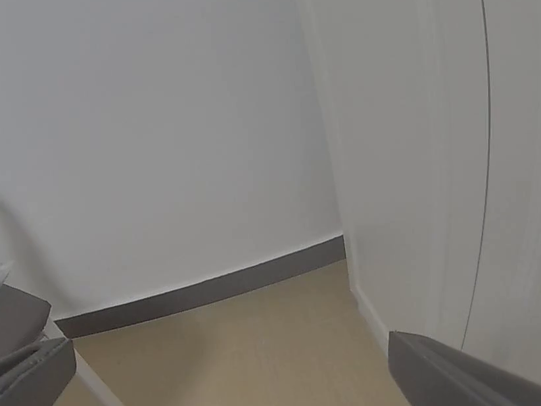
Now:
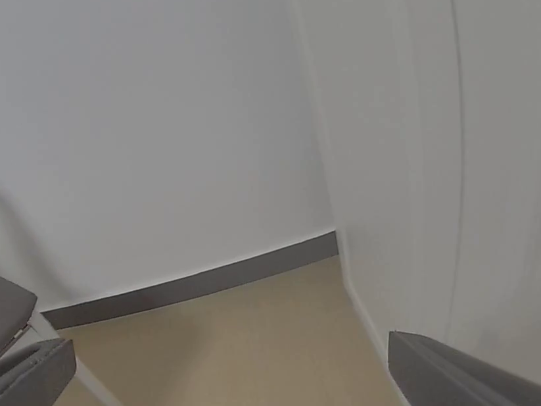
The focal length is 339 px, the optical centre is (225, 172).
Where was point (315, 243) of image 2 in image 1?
[322, 248]
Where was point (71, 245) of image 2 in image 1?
[77, 254]
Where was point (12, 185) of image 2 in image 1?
[17, 192]
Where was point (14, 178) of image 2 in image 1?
[20, 185]
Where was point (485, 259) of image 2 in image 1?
[508, 247]
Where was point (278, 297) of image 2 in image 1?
[284, 303]
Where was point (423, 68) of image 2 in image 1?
[450, 74]
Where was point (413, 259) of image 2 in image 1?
[433, 255]
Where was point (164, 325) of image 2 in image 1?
[170, 333]
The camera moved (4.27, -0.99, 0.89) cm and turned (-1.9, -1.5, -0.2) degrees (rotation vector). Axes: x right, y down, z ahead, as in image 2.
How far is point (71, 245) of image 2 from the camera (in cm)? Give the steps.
Same point in image 1: (77, 254)
Lens distortion: too large to triangulate
Depth ≈ 91.2 cm
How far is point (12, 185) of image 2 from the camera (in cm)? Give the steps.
Same point in image 1: (17, 192)
Lens distortion: too large to triangulate
Depth ≈ 82.3 cm
